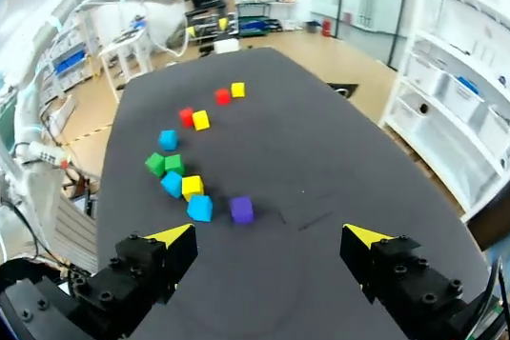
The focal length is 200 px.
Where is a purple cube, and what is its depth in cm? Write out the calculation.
Location: (241, 206)
Opposite edges: (240, 197), (243, 223)
Apparent size = √((243 - 240)² + (223 - 197)²) = 26 px
True size ≈ 3.8 cm
Depth = focal length · true size / apparent size = 200 · 3.8 / 26 = 29.2 cm
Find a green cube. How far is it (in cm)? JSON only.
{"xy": [153, 163], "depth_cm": 32.6}
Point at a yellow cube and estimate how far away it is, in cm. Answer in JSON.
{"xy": [192, 183], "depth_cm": 30.2}
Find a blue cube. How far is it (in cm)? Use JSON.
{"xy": [200, 204], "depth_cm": 27.7}
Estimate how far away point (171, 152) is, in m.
0.386
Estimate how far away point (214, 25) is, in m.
3.104
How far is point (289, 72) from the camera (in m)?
0.659
